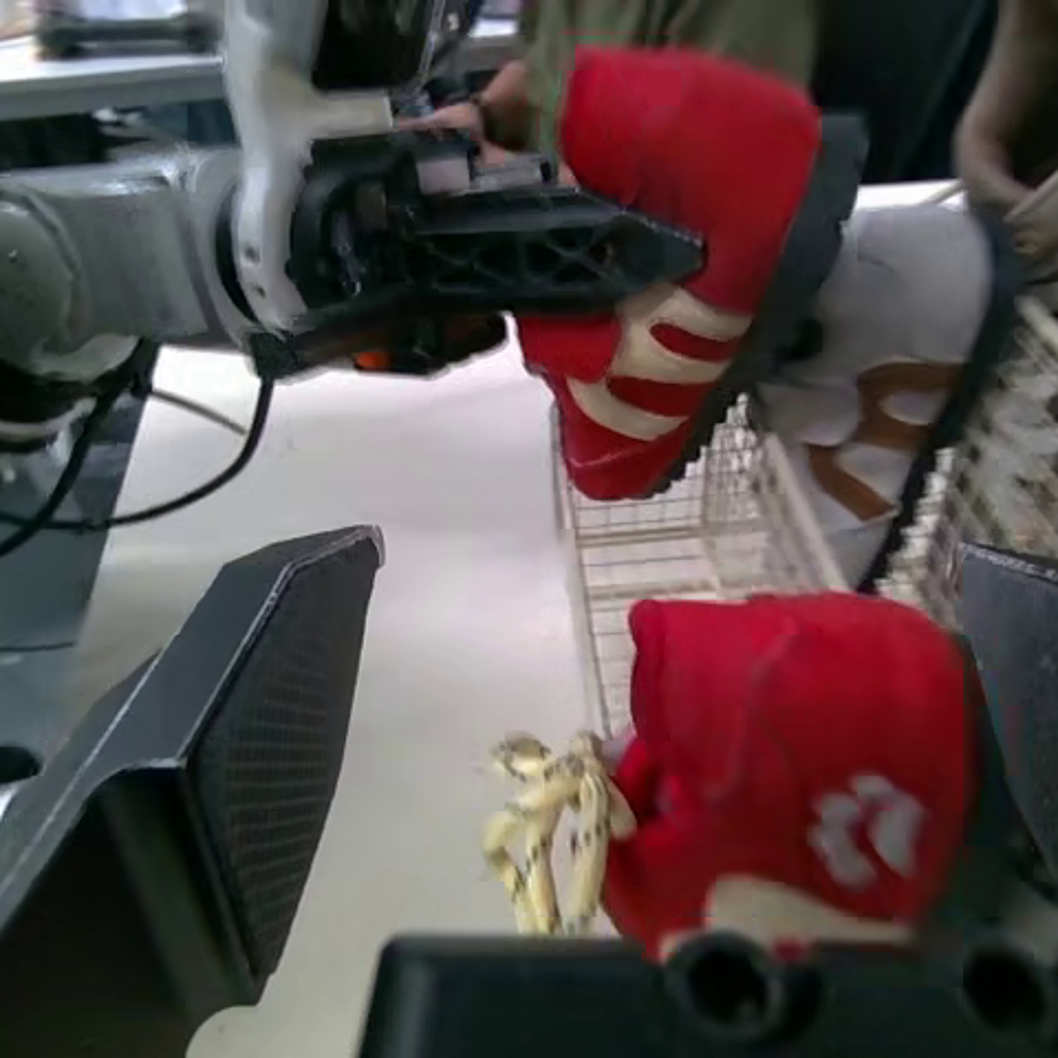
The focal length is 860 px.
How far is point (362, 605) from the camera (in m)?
0.097
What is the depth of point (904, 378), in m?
0.256
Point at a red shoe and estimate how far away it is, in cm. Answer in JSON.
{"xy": [715, 148], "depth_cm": 18.4}
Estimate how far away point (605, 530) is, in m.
0.388
